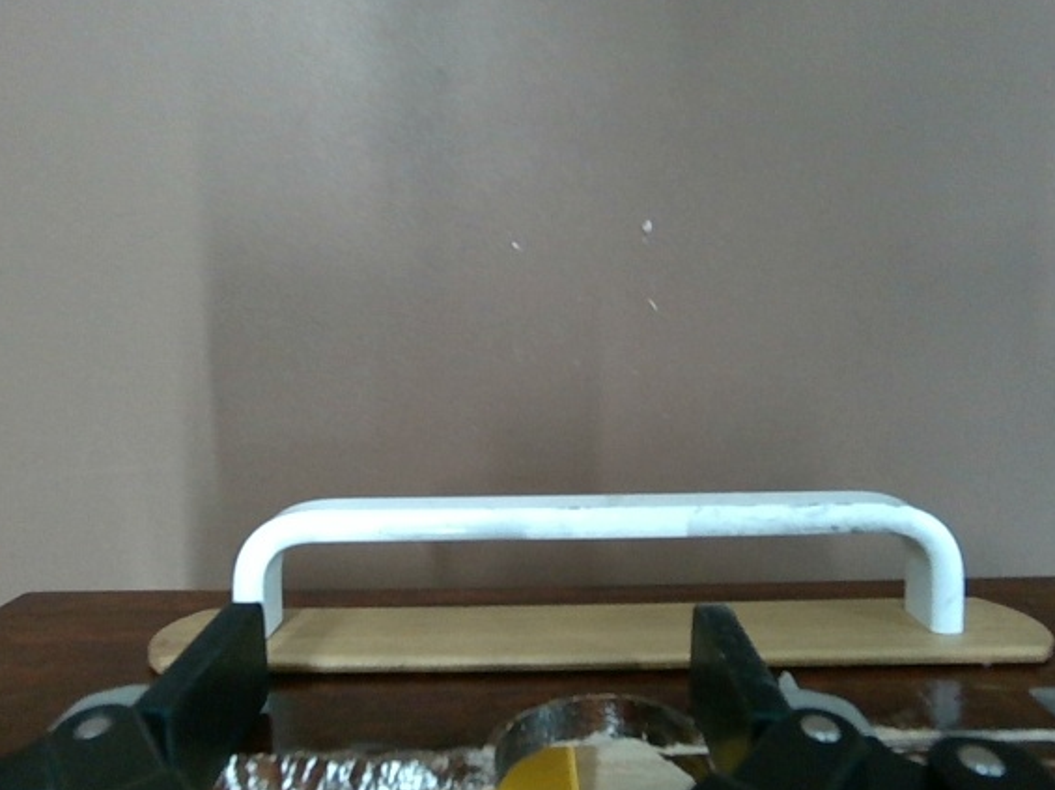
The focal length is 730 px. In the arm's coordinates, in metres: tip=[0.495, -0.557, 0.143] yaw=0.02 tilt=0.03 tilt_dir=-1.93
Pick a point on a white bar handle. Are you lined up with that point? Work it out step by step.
White bar handle: pixel (514, 518)
Spot straight below the gripper: (481, 645)
Offset right in the picture ≈ 0.008 m
Offset up in the picture ≈ 0.026 m
Picture right, in the arm's axes = (cos(yaw), sin(yaw)) = (cos(0.02), sin(0.02)) = (1.000, 0.020)
Picture up, in the arm's axes = (-sin(yaw), cos(yaw)) = (-0.020, 1.000)
Move = offset right × picture right + offset up × picture up = 0.008 × (1.000, 0.020) + 0.026 × (-0.020, 1.000) = (0.007, 0.026) m
Target = tip + move = (0.495, -0.557) + (0.007, 0.026) = (0.502, -0.531) m
Length of the move = √(0.007² + 0.026²) = 0.027 m
Lined up (within 0.02 m)? 0.027 ≥ 0.02, so no
